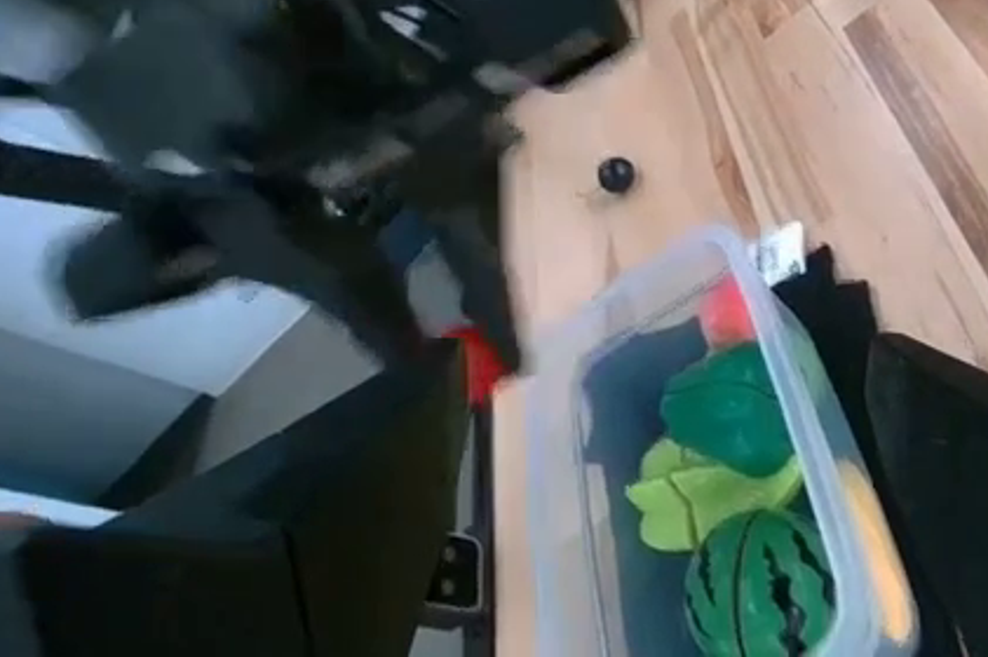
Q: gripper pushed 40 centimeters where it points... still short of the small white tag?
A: nope
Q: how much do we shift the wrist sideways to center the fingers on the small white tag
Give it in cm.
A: 7.3 centimeters right
